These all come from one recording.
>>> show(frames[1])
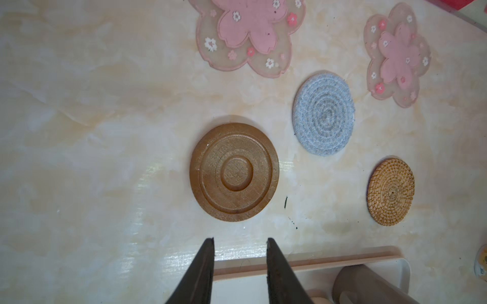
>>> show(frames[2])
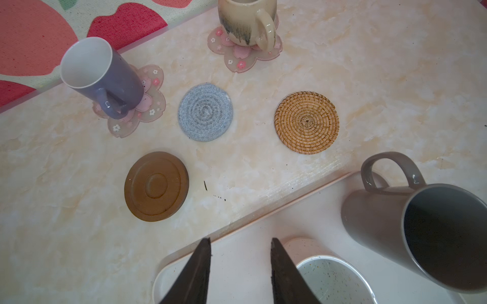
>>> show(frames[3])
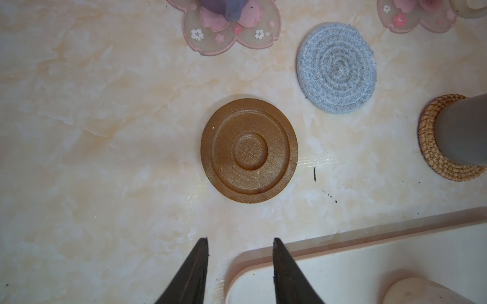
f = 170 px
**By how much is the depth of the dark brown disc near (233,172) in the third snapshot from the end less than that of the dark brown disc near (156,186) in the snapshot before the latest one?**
3.4 inches

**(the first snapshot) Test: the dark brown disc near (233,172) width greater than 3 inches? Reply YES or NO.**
YES

